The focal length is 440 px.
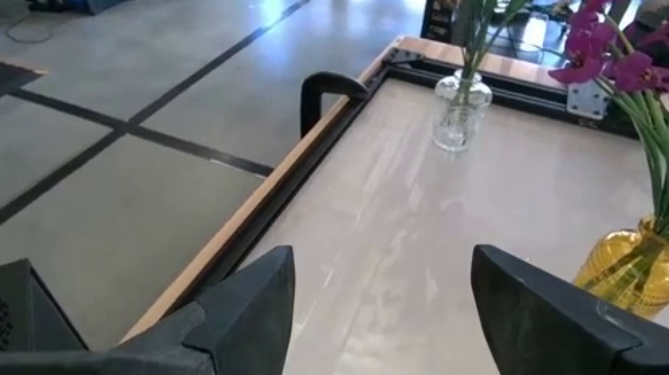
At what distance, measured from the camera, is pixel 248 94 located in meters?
2.38

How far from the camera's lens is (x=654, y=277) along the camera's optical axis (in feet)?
1.05

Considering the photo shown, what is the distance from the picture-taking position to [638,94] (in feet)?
0.85

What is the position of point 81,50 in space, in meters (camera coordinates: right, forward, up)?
(-1.564, 2.701, 0.849)

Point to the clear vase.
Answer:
[460,110]

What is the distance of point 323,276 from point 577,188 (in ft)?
1.14

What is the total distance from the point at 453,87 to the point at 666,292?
315 mm

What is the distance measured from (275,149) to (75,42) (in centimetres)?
174.9

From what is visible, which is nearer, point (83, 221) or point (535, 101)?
point (535, 101)

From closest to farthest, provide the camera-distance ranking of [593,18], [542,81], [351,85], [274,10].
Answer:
[593,18] < [351,85] < [542,81] < [274,10]

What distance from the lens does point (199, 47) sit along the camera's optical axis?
2792 millimetres

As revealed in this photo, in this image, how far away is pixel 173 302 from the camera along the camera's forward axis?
375mm

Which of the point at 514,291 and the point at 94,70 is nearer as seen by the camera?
the point at 514,291

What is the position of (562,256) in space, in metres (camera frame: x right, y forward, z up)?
(0.242, 0.454, -0.073)

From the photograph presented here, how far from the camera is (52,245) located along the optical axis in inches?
59.92

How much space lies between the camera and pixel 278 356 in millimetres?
91

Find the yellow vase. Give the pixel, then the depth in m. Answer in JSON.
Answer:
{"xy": [636, 268], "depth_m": 0.324}

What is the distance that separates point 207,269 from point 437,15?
2.72 metres

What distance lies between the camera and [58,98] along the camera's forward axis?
2269 millimetres
